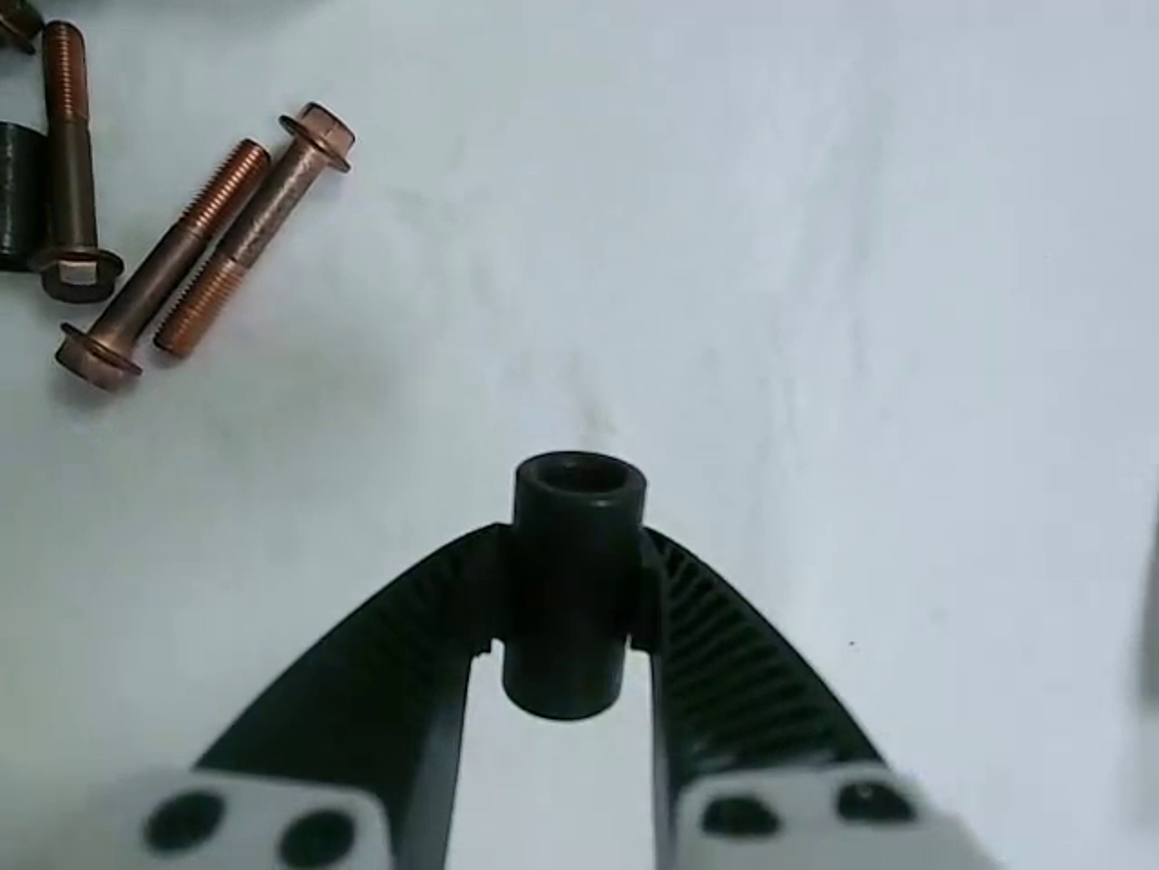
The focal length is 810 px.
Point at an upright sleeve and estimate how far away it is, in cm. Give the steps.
Pixel: (576, 580)
Opposite edges: (565, 720), (582, 451)
Apparent size = √((582 - 565)² + (720 - 451)²) = 270 px
True size ≈ 4.4 cm
Distance = focal length · true size / apparent size = 810 · 4.4 / 270 = 13.2 cm
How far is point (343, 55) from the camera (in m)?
0.225
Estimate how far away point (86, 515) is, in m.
0.212
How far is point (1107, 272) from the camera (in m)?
0.236
